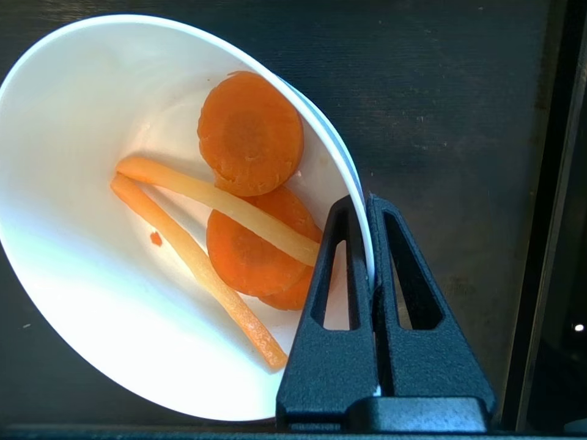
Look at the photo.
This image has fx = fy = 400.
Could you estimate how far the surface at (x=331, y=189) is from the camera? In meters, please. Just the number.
0.141
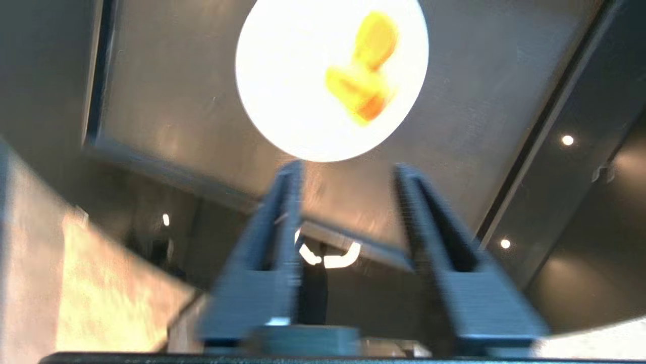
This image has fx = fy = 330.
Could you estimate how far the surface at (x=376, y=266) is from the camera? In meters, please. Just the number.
0.287
